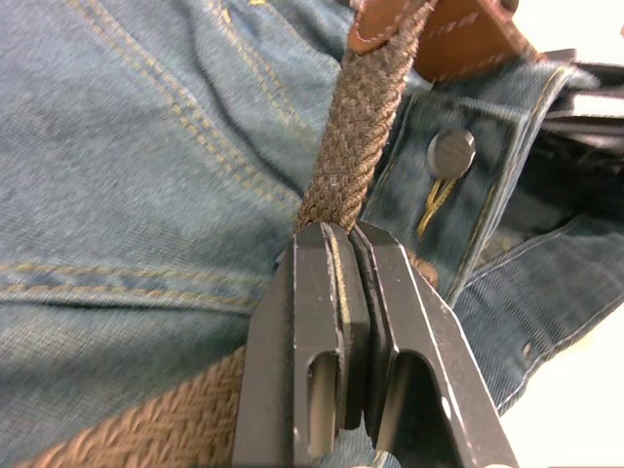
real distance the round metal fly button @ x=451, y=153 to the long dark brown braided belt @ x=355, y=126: 4 centimeters
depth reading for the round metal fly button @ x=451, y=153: 11 centimeters
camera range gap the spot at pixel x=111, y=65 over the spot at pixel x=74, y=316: 5 centimeters
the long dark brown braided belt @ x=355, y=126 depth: 9 centimeters
